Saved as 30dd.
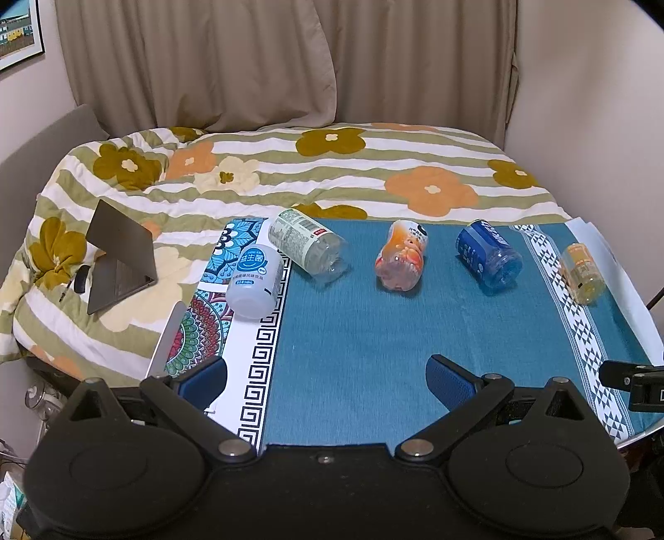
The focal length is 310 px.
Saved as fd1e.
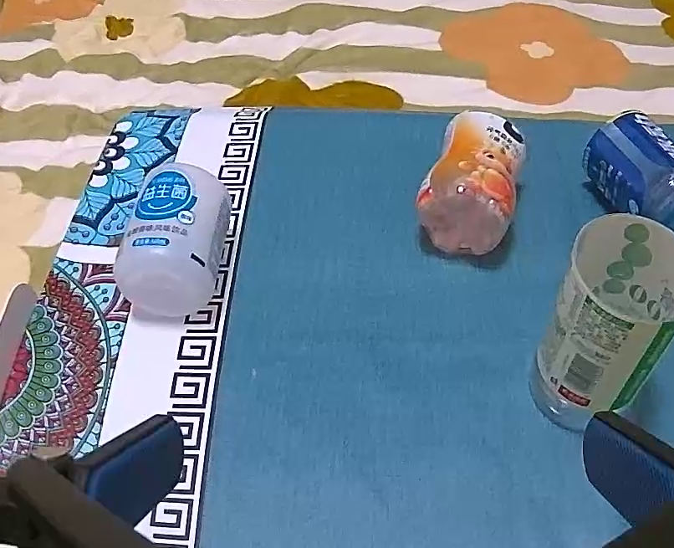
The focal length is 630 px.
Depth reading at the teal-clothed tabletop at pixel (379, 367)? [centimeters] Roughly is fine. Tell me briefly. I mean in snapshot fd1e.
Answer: Roughly 34cm.
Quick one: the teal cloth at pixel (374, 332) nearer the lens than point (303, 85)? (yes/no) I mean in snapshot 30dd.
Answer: Yes.
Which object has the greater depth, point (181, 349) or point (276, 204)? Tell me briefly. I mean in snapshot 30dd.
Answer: Point (276, 204) is further away.
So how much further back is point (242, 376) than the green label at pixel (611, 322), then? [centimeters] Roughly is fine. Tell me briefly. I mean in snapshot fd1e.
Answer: Looks like 10cm.
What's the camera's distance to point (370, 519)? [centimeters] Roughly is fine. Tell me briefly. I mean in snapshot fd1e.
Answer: 29cm from the camera.
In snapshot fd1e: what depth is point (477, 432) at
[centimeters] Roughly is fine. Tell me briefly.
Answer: Estimated at 32cm.
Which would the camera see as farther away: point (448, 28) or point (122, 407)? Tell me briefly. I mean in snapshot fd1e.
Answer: My answer is point (448, 28).
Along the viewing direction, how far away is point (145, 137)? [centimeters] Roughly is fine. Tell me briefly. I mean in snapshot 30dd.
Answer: 116cm from the camera.
